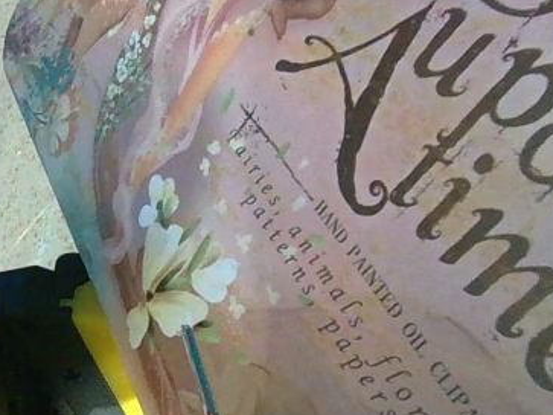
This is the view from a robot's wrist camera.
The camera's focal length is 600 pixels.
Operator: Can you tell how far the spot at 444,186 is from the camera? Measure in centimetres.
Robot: I'd estimate 8.5 centimetres.
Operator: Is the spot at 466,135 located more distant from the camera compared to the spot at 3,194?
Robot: Nope
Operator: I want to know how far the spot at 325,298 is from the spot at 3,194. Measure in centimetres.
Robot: Close to 33.9 centimetres.
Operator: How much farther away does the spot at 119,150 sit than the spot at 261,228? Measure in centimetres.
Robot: 3.2 centimetres farther.
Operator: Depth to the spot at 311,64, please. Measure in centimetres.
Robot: 10.5 centimetres.
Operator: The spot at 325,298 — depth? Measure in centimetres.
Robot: Maybe 9.4 centimetres.
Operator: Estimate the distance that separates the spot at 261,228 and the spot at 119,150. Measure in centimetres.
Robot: Close to 4.9 centimetres.
